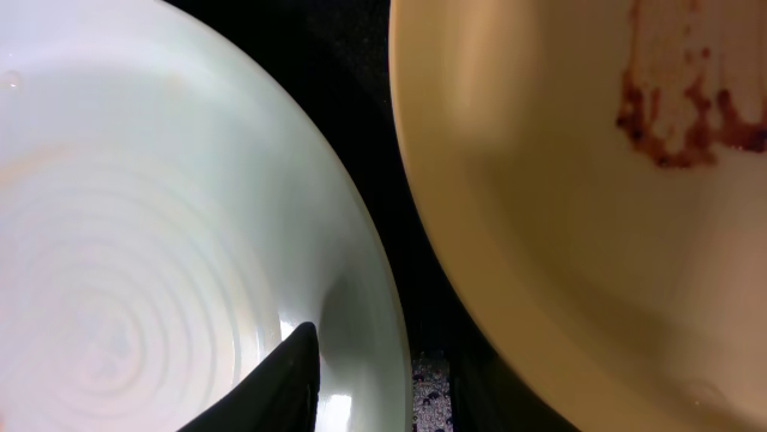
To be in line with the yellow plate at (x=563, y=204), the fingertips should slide 3.6 centimetres right.
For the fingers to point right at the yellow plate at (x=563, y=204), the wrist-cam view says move up.
